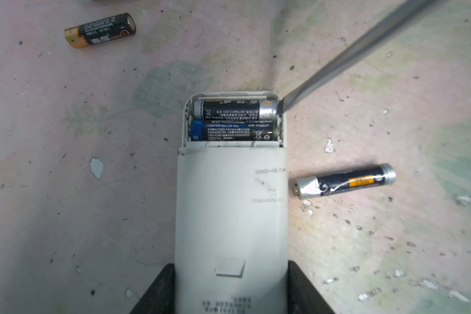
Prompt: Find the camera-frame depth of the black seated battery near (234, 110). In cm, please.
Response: Approximately 9.5 cm

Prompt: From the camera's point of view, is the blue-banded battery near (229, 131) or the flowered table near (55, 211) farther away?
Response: The flowered table

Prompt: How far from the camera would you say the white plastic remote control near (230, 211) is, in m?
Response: Approximately 0.086 m

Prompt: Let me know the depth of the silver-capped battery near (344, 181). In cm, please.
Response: Approximately 8.8 cm

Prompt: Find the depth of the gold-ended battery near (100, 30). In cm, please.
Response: Approximately 11.5 cm

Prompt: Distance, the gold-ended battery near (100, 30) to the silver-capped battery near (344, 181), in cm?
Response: Approximately 16.0 cm

